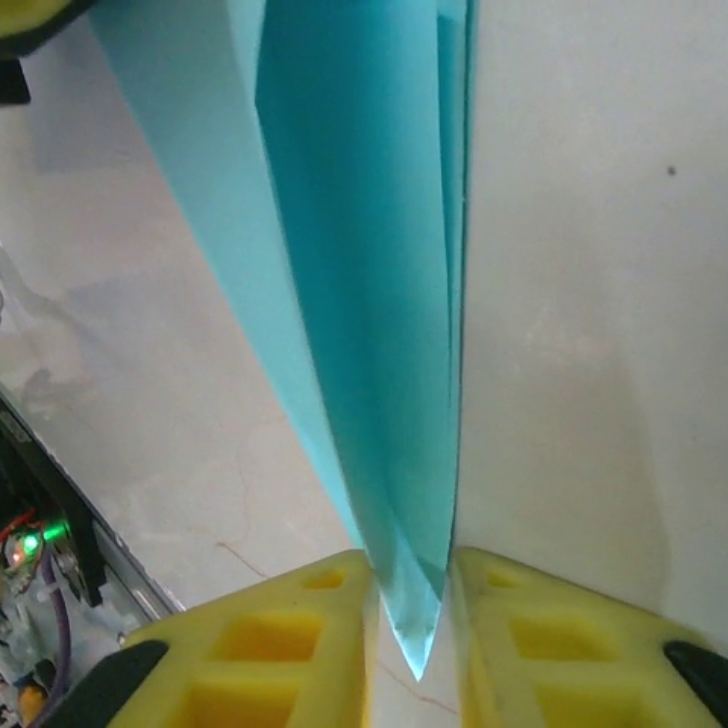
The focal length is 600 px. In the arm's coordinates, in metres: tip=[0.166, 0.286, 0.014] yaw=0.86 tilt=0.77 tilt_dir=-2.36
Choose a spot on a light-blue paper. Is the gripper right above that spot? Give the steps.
Light-blue paper: at (301, 122)
Where the gripper would land: (426, 569)
Gap right in the image ≈ -0.023 m
Gap up in the image ≈ 0.066 m
Image right, in the arm's axes = (cos(yaw), sin(yaw)) = (cos(0.86), sin(0.86)) = (0.652, 0.758)
Image up, in the arm's axes = (-sin(yaw), cos(yaw)) = (-0.758, 0.652)
Move = gap right × image right + gap up × image up = -0.023 × (0.652, 0.758) + 0.066 × (-0.758, 0.652) = (-0.065, 0.026) m
Target = tip + move = (0.166, 0.286) + (-0.065, 0.026) = (0.101, 0.312) m
Length of the move = √((-0.065)² + 0.026²) = 0.070 m
Lined up (within 0.02 m)? 0.070 ≥ 0.02, so no
